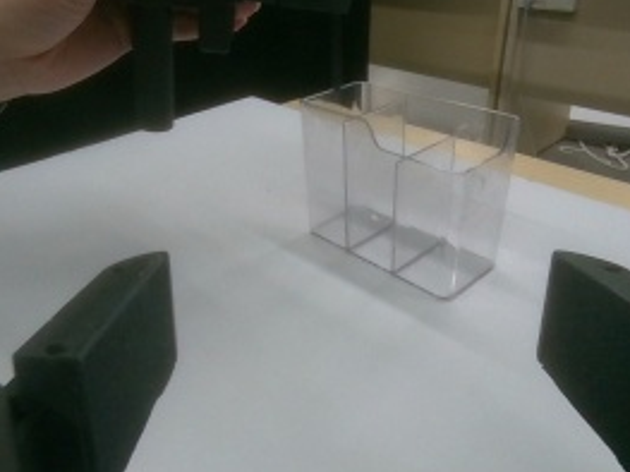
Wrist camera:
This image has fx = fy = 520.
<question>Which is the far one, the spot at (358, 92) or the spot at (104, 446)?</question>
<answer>spot at (358, 92)</answer>
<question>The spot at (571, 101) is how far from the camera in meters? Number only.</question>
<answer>1.605</answer>
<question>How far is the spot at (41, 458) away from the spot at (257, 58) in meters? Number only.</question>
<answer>1.123</answer>
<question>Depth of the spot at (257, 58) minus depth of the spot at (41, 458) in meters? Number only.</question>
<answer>1.044</answer>
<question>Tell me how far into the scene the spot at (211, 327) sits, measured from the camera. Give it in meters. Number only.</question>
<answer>0.307</answer>
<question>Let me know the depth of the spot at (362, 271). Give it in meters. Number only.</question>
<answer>0.350</answer>
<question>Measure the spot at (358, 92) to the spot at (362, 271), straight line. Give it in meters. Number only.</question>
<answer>0.128</answer>
